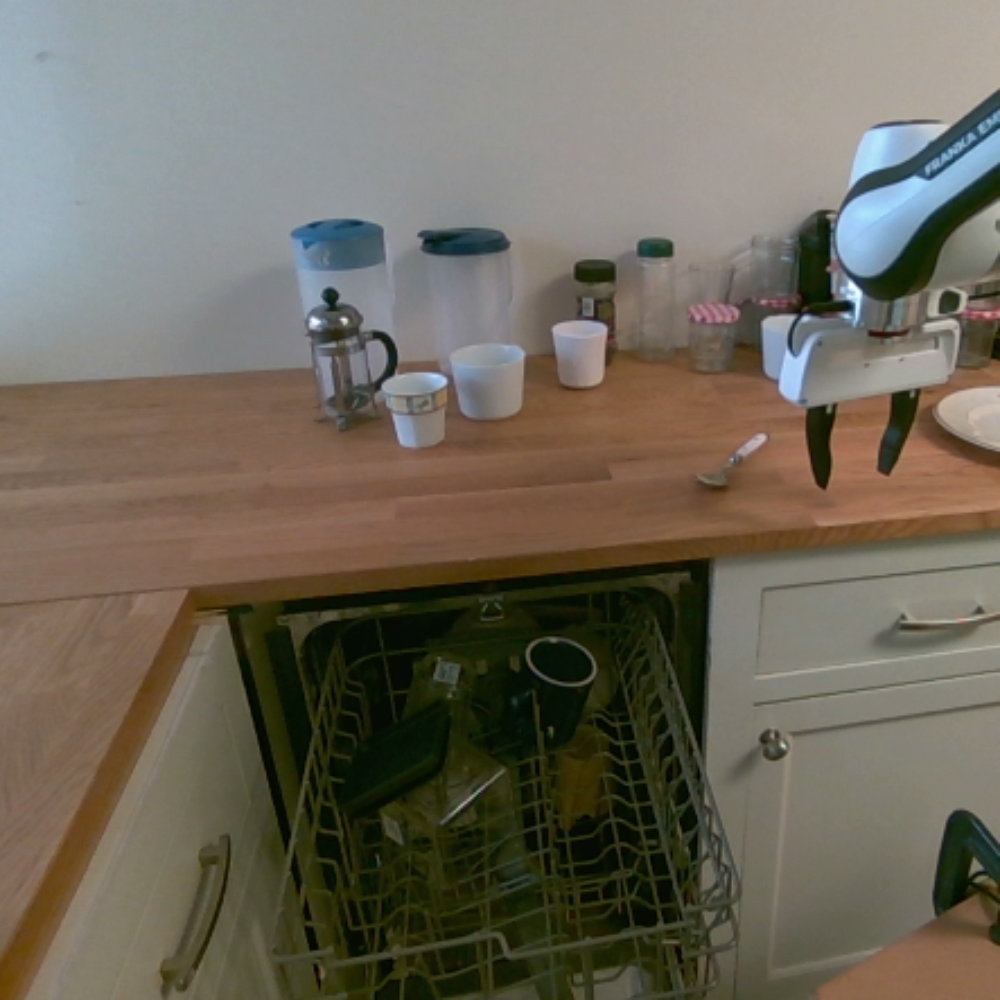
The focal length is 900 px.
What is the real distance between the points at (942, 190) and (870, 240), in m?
0.065
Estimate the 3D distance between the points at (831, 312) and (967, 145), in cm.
23.2
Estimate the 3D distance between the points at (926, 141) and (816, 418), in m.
0.269
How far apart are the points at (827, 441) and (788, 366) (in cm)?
9.3
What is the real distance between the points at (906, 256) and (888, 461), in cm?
32.1
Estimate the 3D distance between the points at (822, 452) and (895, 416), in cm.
9.7
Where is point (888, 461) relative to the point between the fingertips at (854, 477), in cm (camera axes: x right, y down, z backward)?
3.8, -1.6, -0.9
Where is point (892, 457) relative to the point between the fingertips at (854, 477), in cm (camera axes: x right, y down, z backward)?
4.0, -2.1, -0.1
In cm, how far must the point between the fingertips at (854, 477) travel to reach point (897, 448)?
5.3
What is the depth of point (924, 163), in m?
0.656
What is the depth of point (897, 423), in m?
0.931
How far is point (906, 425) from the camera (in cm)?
93.3
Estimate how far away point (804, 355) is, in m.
0.831
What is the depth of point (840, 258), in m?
0.723
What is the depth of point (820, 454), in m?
0.901
